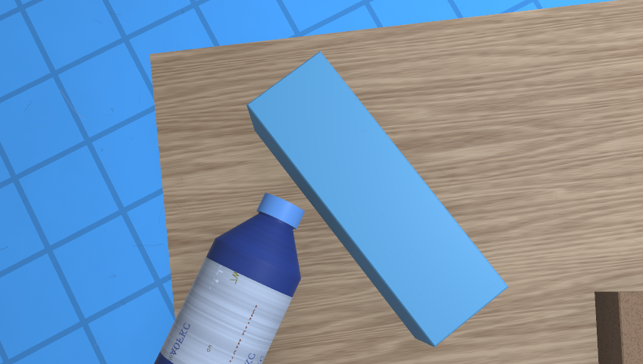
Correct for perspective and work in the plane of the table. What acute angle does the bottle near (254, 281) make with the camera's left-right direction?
roughly 65 degrees

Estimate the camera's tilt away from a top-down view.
roughly 9 degrees

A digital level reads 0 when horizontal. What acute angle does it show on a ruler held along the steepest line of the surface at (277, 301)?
roughly 51 degrees

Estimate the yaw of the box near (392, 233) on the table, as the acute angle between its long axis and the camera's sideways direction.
roughly 52 degrees

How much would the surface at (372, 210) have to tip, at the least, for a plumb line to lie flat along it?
roughly 90 degrees

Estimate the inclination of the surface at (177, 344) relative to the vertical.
roughly 48 degrees

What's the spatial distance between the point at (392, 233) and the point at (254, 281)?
roughly 9.0 cm

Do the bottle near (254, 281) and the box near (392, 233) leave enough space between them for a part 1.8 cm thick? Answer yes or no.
no

